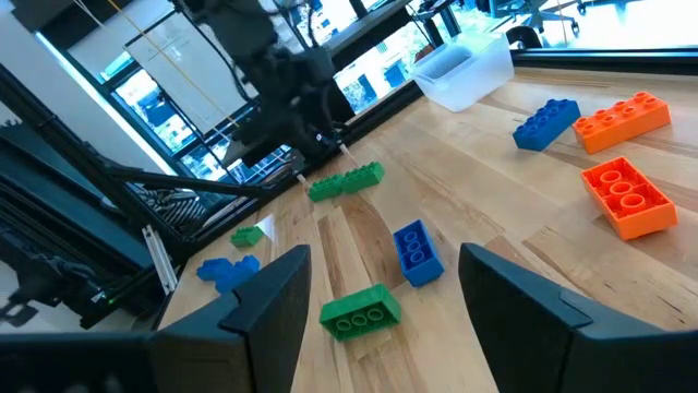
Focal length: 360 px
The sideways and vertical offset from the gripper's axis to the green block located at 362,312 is 0.6 cm to the left and 14.0 cm down.
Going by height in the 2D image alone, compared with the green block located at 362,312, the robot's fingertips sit higher.
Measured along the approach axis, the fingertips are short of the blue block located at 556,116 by 28.5 cm.
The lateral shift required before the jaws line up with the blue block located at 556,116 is 20.2 cm to the right.
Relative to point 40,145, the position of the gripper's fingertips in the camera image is lower.
